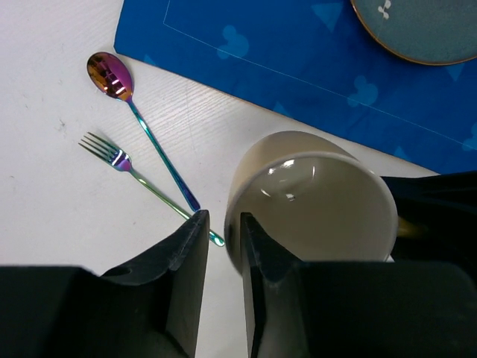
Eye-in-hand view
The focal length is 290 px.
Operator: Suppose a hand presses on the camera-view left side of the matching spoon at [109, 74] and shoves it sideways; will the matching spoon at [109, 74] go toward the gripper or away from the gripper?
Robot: Toward the gripper.
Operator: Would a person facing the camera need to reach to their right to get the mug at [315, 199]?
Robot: No.
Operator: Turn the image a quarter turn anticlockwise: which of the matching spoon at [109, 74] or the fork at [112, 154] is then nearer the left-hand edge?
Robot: The matching spoon.
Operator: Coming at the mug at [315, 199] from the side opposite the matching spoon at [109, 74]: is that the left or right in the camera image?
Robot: Right.
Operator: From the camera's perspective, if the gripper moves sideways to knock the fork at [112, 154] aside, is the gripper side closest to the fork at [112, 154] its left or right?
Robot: Left.
